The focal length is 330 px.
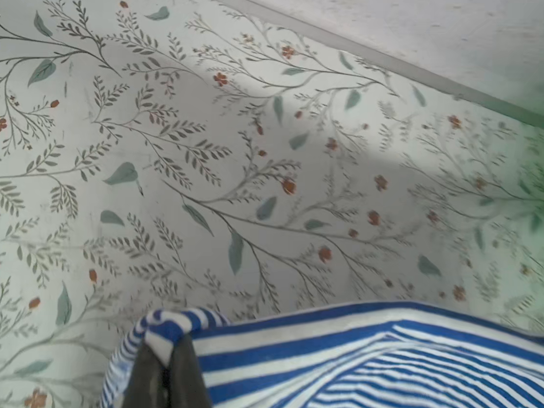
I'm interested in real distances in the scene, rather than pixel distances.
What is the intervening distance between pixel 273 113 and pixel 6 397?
34.3 cm

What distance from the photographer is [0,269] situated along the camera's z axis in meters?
0.222

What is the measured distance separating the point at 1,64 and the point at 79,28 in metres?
0.080

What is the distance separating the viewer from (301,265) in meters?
0.362

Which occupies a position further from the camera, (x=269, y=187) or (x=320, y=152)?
(x=320, y=152)

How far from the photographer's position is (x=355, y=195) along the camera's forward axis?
1.333 feet

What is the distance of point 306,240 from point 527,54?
36.1 centimetres

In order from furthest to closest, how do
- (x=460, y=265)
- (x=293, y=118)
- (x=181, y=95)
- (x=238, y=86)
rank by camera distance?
(x=460, y=265) → (x=293, y=118) → (x=238, y=86) → (x=181, y=95)

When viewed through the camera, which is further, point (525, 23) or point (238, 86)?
point (525, 23)

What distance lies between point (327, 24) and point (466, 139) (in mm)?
222

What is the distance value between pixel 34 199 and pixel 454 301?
45.5cm

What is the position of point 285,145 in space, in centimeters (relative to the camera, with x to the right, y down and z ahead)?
(1.1, -6.1, 37.0)

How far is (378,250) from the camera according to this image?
1.351 feet

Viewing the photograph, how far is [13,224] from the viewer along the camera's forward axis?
9.01 inches

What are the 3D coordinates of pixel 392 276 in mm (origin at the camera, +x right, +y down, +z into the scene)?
(119, 69, 416)

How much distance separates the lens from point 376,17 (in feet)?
1.411

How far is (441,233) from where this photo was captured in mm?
458

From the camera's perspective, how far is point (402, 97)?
459 millimetres

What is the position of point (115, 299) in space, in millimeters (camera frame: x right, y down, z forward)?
(-135, 79, 267)

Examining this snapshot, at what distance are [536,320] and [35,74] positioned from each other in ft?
2.007

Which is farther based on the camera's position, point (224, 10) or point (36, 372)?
point (224, 10)

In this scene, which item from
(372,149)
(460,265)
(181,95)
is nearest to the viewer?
(181,95)

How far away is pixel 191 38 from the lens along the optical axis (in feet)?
1.078
